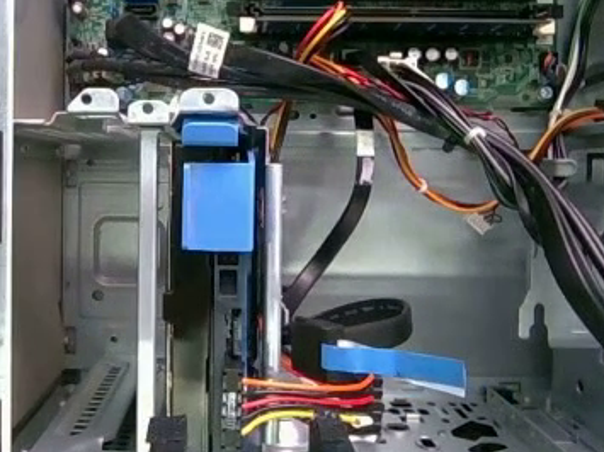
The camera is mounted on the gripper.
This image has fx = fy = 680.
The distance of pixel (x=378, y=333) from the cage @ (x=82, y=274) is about 20cm.
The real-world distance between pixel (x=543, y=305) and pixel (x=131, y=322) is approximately 20cm.
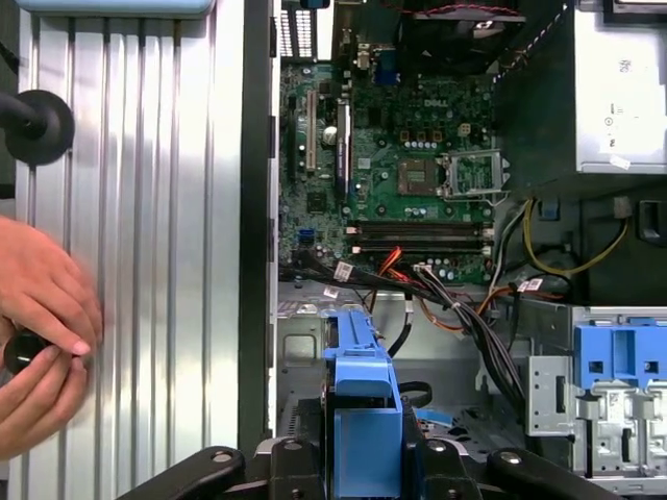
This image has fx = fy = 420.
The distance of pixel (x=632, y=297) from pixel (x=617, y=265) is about 4cm.
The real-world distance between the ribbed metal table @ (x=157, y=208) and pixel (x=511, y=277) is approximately 41cm.
